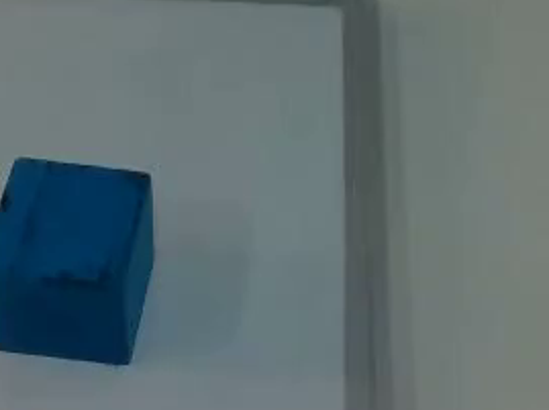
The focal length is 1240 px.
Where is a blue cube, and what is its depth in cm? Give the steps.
Location: (70, 260)
Opposite edges: (54, 356), (78, 163)
Apparent size = √((78 - 54)² + (356 - 163)²) = 194 px
Actual size ≈ 6.9 cm
Distance from the camera = focal length · actual size / apparent size = 1240 · 6.9 / 194 = 44.1 cm
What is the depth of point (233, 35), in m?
0.566
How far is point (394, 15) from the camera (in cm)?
58.3
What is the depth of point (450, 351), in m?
0.458
